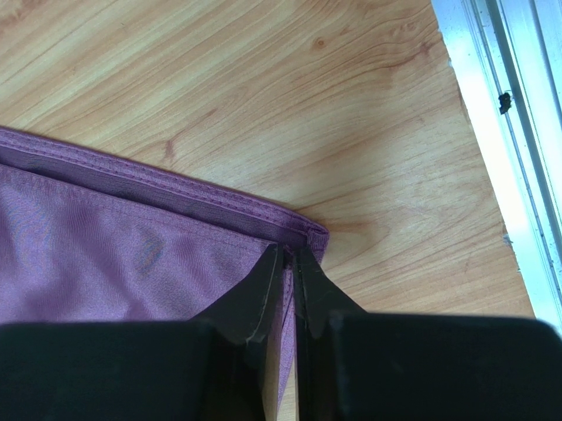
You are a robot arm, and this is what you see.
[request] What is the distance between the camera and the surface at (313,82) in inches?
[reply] That's 5.0 in.
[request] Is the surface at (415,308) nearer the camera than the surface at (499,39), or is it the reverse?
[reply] the surface at (499,39)
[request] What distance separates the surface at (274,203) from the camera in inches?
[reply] About 5.8 in.
